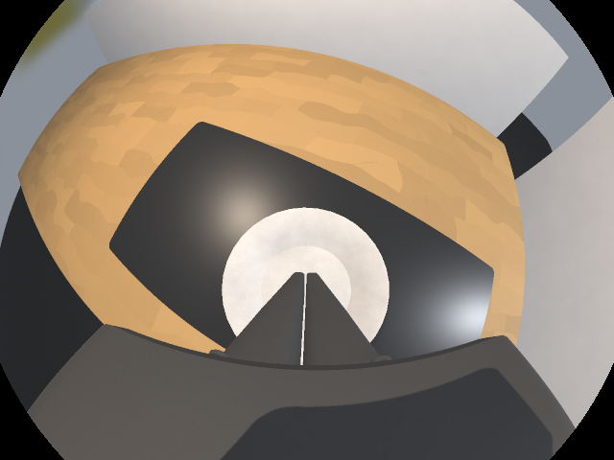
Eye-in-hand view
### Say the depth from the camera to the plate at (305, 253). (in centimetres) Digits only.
19.6

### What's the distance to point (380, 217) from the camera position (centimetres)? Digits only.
21.9

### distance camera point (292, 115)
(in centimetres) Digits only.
26.0

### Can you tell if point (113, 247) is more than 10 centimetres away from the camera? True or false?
True

